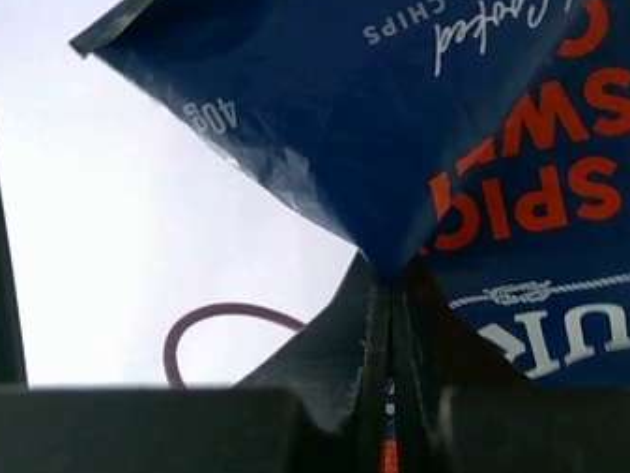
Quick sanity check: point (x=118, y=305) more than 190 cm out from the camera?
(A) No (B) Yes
A
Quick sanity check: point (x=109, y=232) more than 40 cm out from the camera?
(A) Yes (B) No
A
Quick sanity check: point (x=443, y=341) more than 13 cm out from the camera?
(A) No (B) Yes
A
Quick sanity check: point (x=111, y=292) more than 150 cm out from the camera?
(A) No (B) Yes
A
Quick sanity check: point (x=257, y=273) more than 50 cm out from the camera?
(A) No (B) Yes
B
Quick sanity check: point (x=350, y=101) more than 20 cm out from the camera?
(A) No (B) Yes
A
